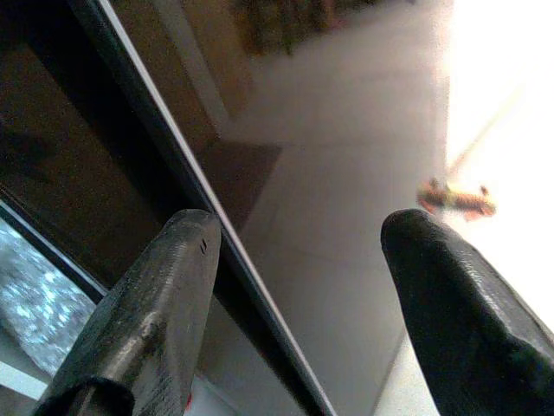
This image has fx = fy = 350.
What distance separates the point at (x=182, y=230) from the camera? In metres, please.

0.084 m

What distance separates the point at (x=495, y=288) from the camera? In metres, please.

0.063 m

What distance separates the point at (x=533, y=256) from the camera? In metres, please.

0.871 m

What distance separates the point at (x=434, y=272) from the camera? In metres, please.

0.072 m

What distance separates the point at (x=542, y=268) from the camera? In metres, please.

0.847 m

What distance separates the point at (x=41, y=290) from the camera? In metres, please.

0.340 m

